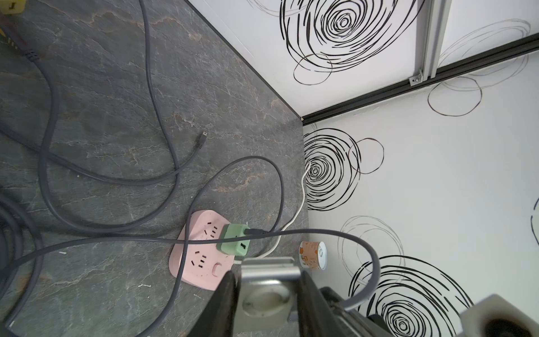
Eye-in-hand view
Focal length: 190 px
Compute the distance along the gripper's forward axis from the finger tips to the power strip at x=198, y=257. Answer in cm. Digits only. 12.7
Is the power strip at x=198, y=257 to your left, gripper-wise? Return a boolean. true
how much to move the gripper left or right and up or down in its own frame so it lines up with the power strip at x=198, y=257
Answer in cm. left by 9.9, down by 13.8
